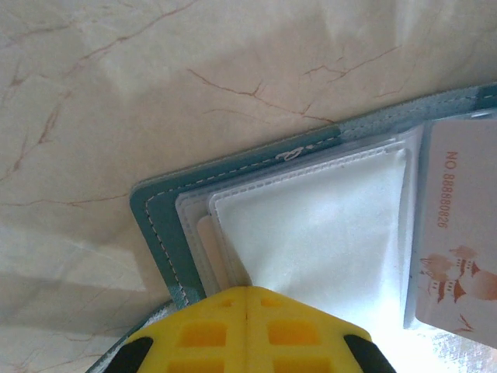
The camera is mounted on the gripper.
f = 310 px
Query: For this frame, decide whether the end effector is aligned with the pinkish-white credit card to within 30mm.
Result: no
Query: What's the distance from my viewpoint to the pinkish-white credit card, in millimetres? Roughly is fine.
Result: about 90mm
